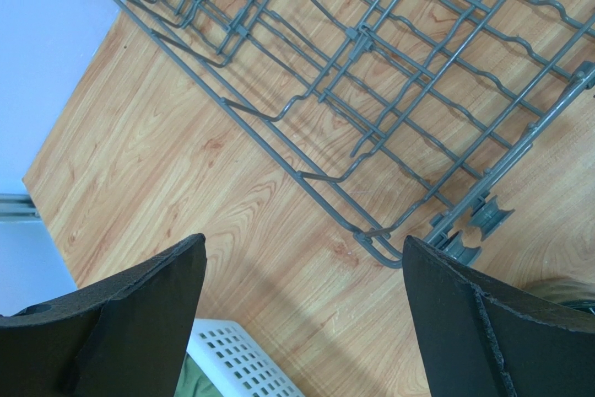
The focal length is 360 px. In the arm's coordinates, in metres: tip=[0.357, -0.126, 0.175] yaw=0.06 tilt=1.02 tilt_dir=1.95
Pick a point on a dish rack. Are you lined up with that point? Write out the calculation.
Dish rack: at (204, 31)
Where the gripper would land if it went straight down: (359, 241)
Gap right in the image ≈ -0.204 m
Gap up in the image ≈ 0.221 m
Image right, in the arm's axes = (cos(yaw), sin(yaw)) = (cos(0.06), sin(0.06)) = (0.998, 0.060)
Image up, in the arm's axes = (-sin(yaw), cos(yaw)) = (-0.060, 0.998)
Move = gap right × image right + gap up × image up = -0.204 × (0.998, 0.060) + 0.221 × (-0.060, 0.998) = (-0.217, 0.208) m
Target = tip + move = (0.357, -0.126) + (-0.217, 0.208) = (0.140, 0.082) m
Distance to move = √((-0.217)² + 0.208²) = 0.301 m
Lined up (within 0.02 m)? 0.301 ≥ 0.02, so no
